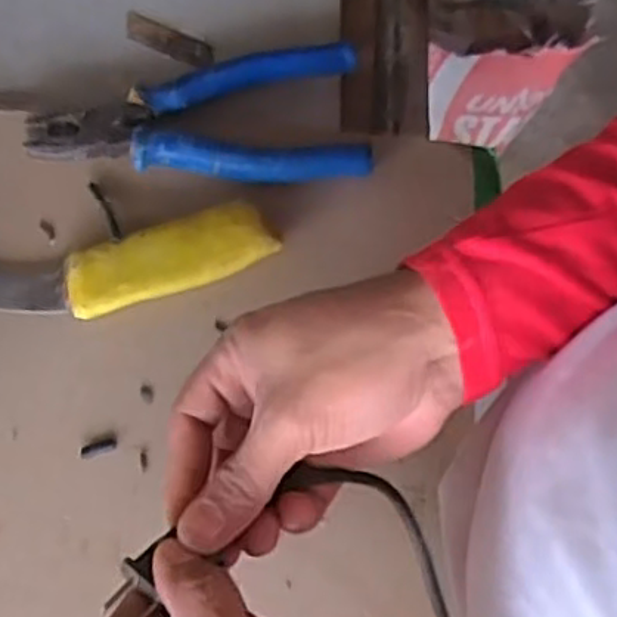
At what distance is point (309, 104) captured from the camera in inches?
20.10

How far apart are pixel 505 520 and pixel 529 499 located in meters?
0.021

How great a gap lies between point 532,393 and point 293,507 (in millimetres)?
103

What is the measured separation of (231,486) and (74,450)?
13.8 cm

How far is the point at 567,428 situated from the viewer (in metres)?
0.311

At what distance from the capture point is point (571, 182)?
332mm

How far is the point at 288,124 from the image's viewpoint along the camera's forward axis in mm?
495

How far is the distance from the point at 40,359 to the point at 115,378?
0.039 meters

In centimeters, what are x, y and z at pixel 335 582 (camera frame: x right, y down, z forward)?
(1.2, 12.6, 43.0)

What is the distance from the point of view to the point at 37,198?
1.575ft

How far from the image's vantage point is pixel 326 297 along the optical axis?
0.335m

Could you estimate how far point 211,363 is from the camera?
14.09 inches

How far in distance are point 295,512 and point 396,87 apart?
11.26 inches

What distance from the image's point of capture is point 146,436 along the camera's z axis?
0.447 metres

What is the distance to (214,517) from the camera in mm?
333

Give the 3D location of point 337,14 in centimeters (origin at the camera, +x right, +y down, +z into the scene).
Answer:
(1.8, -18.3, 54.4)

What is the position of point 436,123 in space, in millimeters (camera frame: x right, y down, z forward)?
(162, -237, 1135)

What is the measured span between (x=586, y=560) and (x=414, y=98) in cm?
33.6
